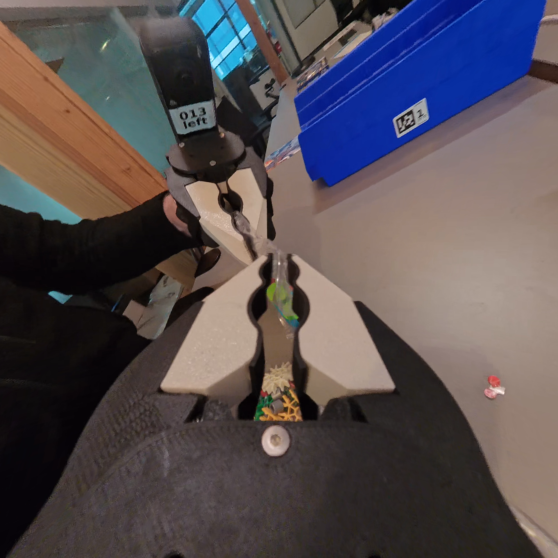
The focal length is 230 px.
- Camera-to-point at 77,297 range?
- 72.0 inches
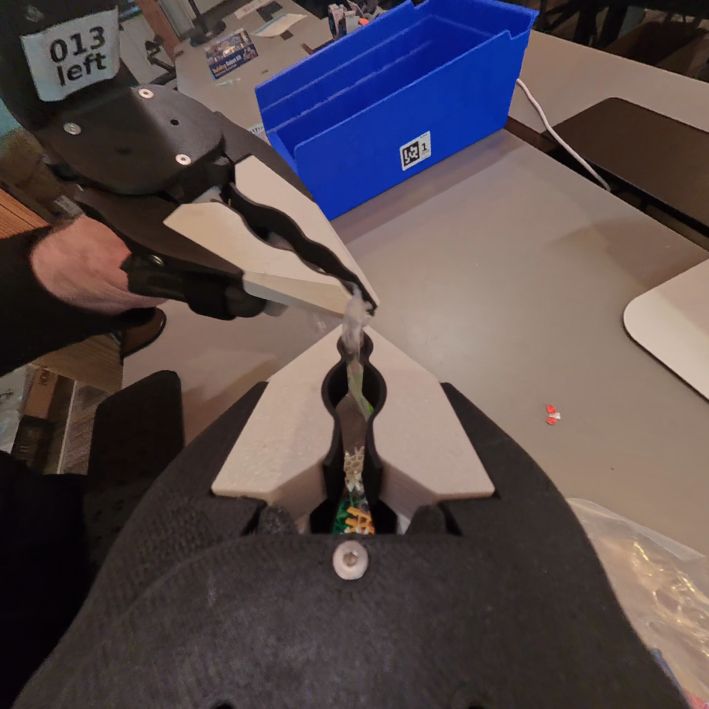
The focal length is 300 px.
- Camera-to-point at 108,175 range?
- 4.9 inches
